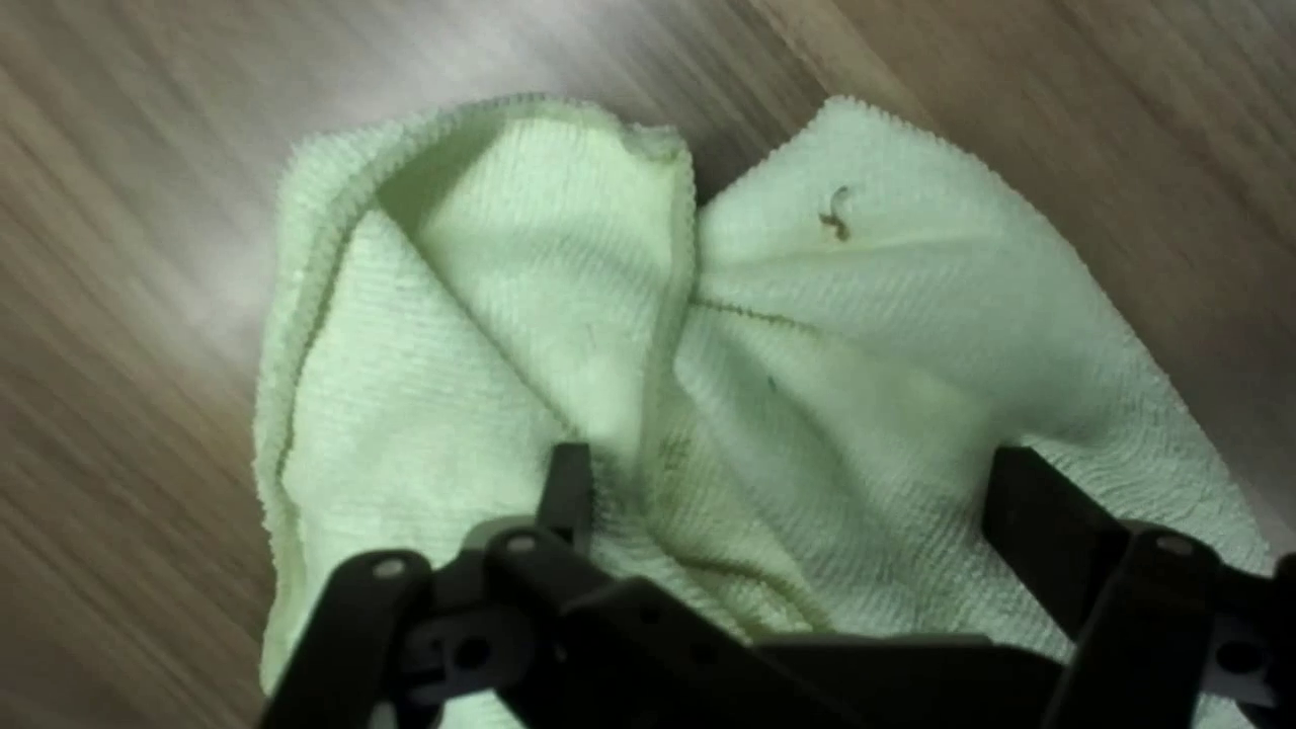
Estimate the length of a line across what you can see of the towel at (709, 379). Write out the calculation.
Real size ~ 18.1 cm
Edges: (258, 399), (1152, 361)
Size in the image = sqrt((1152 - 258)**2 + (399 - 361)**2) = 895 px
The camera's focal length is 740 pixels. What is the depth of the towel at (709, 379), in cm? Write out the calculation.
Distance = focal length * real size / size in the image = 740 * 18.1 / 895 = 15.0 cm
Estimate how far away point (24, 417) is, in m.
0.196
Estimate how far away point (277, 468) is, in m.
0.155
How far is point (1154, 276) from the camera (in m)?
0.163
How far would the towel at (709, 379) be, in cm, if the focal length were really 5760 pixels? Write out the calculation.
Distance = focal length * real size / size in the image = 5760 * 18.1 / 895 = 116.5 cm
